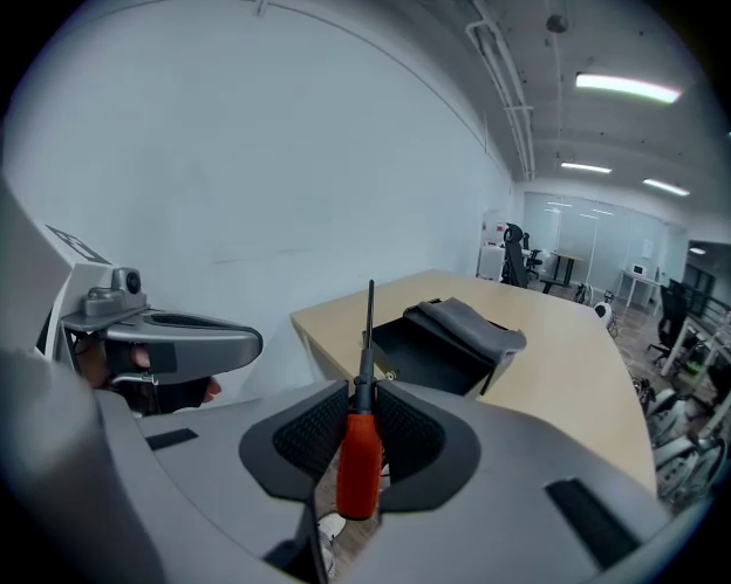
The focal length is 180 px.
Q1. closer to camera: the spot at pixel [465, 174] or the spot at pixel [405, 259]?
A1. the spot at pixel [405, 259]

Q2. Along the viewing direction, how far away is the spot at pixel [509, 244]? No need to be exact.
A2. 46 inches

Q3. Estimate the camera's range to the spot at pixel [234, 328]. No need to be exact.
A3. 4 inches

Q4. What's the range from the camera to the spot at pixel [274, 180]? No need to be exact.
A4. 19 inches

Q5. Is the camera more than 80 inches away from the spot at pixel [418, 159]?
A5. no

